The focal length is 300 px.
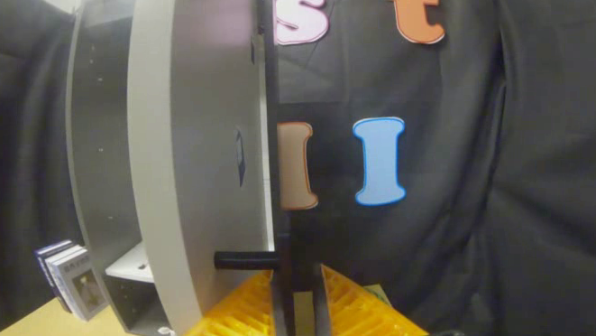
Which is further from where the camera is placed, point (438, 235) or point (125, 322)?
point (438, 235)

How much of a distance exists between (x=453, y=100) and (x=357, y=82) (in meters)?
0.34

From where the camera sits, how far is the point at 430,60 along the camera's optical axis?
870 millimetres

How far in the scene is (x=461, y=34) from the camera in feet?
2.63

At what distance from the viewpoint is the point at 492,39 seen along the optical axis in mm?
745

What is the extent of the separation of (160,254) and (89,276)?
3.068 ft

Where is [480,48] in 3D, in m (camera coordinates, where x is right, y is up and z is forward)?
(0.611, 0.445, 0.773)

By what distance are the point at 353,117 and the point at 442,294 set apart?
2.989 feet

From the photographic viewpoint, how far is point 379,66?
0.90m

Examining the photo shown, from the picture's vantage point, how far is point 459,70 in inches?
33.10

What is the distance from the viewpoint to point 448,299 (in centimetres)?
103.2

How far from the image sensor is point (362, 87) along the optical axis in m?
0.92

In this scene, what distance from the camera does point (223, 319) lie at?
0.311 ft

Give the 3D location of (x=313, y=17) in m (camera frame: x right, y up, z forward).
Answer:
(0.053, 0.584, 0.886)

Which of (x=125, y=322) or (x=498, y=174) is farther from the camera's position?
(x=498, y=174)

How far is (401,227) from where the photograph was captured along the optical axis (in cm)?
98.8

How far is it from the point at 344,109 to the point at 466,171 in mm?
490

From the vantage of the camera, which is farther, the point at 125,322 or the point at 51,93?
the point at 51,93

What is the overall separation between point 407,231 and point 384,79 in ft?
1.99

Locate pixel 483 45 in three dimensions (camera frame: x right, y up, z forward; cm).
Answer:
(62.4, 45.6, 76.4)

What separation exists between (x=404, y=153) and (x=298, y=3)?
2.298 feet
